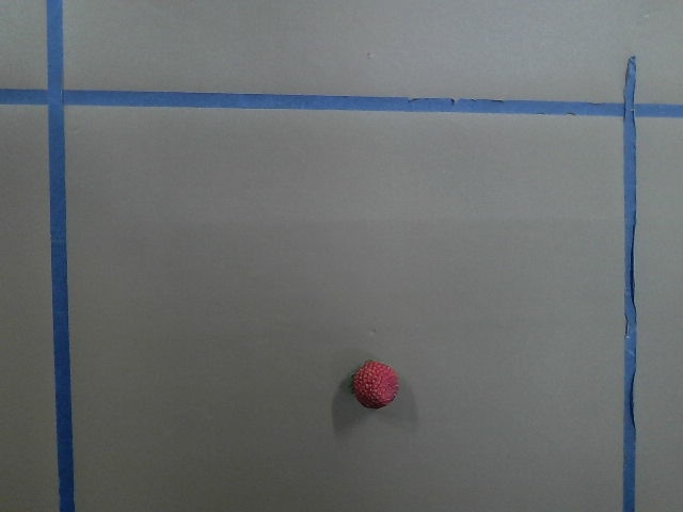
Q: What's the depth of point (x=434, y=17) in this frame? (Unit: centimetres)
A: Around 34.7 cm.
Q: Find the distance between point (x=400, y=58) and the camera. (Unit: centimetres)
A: Roughly 34.4 cm from the viewpoint.
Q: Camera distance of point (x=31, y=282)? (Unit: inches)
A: That's 12.5 in.
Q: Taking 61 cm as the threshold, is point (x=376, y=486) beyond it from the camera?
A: No
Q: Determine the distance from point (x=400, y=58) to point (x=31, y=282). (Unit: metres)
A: ~0.287 m
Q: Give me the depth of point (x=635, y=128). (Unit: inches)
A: Roughly 14.4 in.
